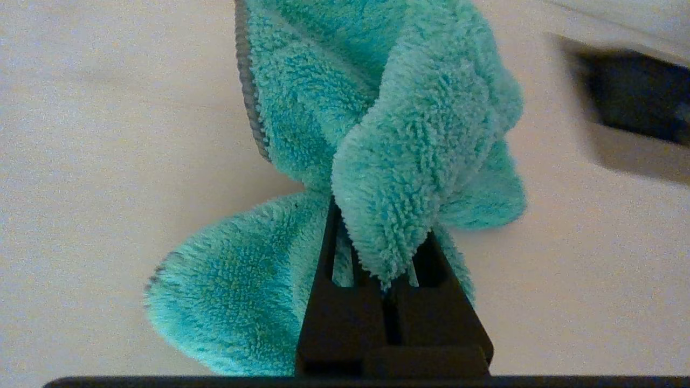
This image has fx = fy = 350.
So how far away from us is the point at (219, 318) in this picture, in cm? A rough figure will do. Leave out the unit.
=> 12
